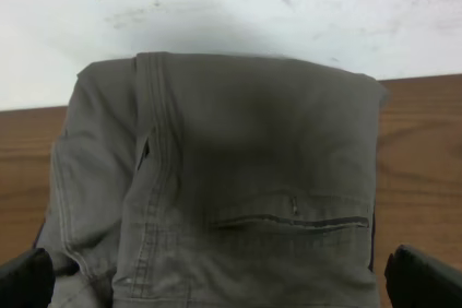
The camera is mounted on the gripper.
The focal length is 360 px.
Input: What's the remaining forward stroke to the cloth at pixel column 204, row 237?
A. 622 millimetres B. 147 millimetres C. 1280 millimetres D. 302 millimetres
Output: B
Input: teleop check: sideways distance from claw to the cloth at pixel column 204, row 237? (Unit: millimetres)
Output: left: 13 millimetres
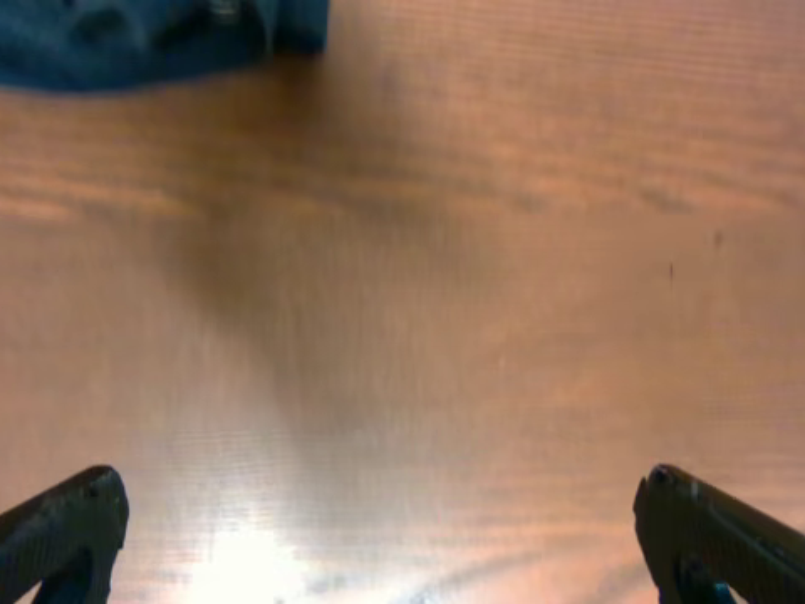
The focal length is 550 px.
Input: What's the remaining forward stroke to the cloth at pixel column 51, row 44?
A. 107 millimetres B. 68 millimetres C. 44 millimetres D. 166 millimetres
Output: D
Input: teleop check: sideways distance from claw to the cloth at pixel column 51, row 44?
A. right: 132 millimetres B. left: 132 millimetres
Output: B
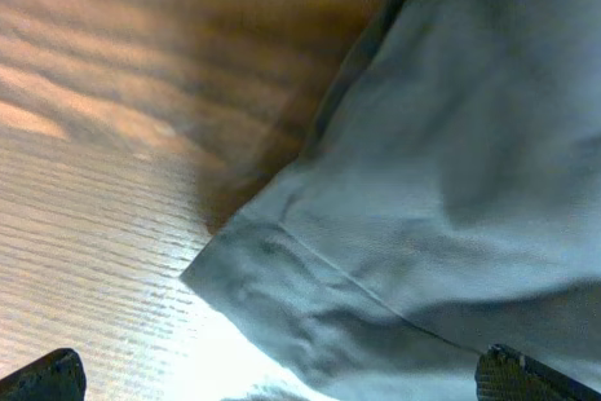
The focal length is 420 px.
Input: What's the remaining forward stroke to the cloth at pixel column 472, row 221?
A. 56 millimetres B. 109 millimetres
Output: A
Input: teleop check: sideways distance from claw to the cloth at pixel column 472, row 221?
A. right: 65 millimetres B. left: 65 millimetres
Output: A
